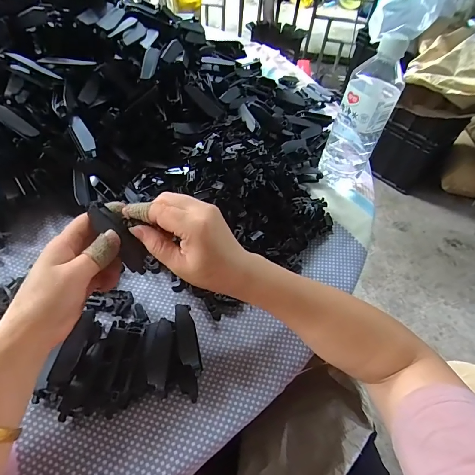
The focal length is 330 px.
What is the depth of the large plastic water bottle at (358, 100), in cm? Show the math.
Opposite edges: (400, 34), (330, 184)
Physical size ≈ 23.1 cm
Size in pixels = √((400 − 330)² + (184 − 34)²) = 166 px
Depth = focal length × physical size ÷ size in pixels = 330 × 23.1 ÷ 166 = 45.9 cm
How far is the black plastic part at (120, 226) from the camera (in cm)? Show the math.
Opposite edges: (101, 202), (101, 266)
Physical size ≈ 5.8 cm
Size in pixels = 266 − 202 = 64 px
Depth = focal length × physical size ÷ size in pixels = 330 × 5.8 ÷ 64 = 29.9 cm
